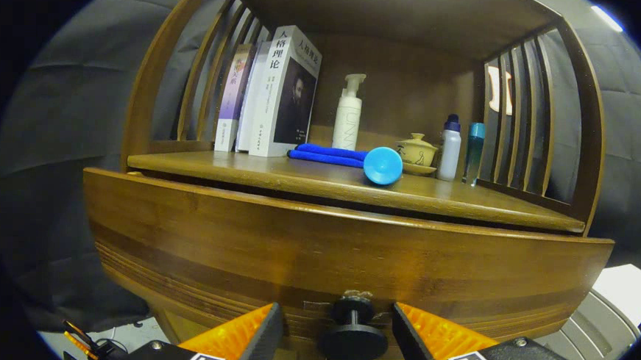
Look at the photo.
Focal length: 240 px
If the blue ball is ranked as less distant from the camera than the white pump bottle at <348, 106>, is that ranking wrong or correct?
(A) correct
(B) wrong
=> (A)
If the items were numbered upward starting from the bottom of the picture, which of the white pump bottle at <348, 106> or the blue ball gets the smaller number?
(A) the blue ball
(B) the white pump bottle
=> (A)
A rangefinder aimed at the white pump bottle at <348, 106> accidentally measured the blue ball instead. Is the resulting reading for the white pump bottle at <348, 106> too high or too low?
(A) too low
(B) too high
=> (A)
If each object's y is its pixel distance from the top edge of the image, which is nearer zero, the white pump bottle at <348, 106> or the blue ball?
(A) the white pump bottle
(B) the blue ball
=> (A)
